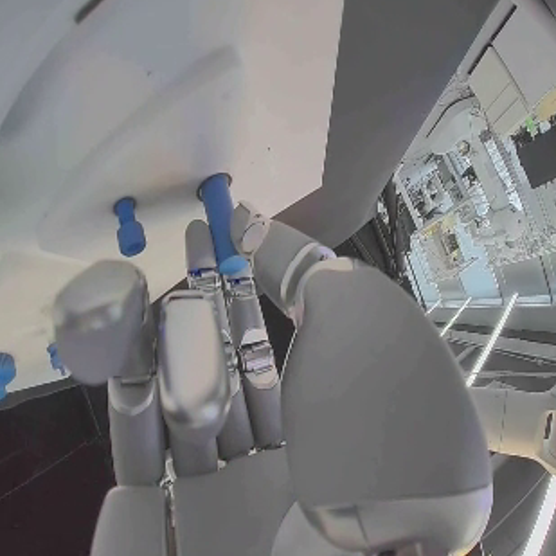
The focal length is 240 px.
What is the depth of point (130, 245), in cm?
9.3
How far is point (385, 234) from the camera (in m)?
0.718
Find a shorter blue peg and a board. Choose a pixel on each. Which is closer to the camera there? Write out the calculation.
Shorter blue peg: pixel (128, 224), depth ≈ 9.3 cm
Board: pixel (144, 72), depth ≈ 5.6 cm
Comparison: 5.6 < 9.3
Closer to the camera: board
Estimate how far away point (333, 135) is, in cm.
16.7
